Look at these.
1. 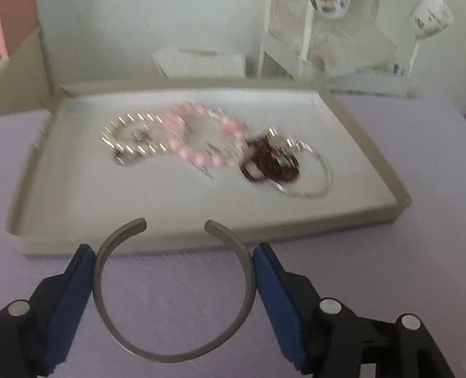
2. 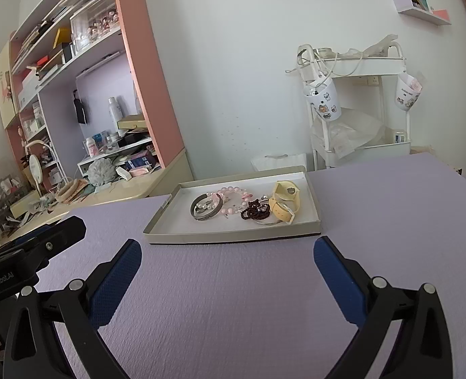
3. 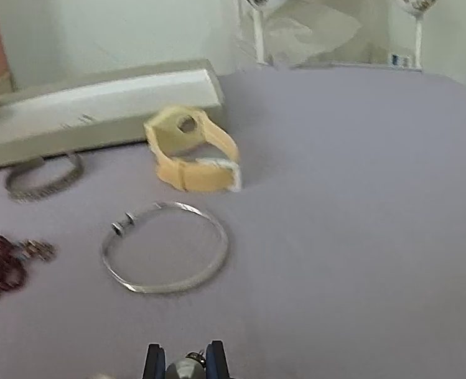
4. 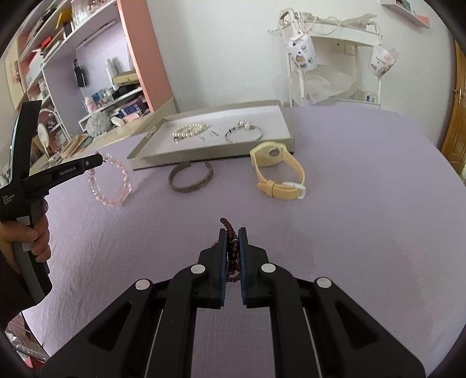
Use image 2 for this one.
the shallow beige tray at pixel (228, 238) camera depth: 30.6 cm
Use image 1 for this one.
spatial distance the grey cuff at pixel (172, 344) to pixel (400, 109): 43.8 cm
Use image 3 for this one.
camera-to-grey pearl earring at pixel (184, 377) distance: 10.1 cm
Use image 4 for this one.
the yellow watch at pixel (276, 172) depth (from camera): 23.5 cm
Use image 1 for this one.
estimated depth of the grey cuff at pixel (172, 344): 14.5 cm
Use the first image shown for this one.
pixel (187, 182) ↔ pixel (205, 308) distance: 10.1 cm
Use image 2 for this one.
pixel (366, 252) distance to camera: 22.7 cm
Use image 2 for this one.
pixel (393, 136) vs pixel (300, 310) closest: pixel (300, 310)
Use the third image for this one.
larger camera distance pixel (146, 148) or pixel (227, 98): pixel (227, 98)
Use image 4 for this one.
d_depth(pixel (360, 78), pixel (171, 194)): 37.9 cm
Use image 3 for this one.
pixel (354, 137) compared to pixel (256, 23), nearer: pixel (354, 137)
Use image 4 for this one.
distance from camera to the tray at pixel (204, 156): 27.3 cm
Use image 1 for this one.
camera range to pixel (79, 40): 61.6 cm
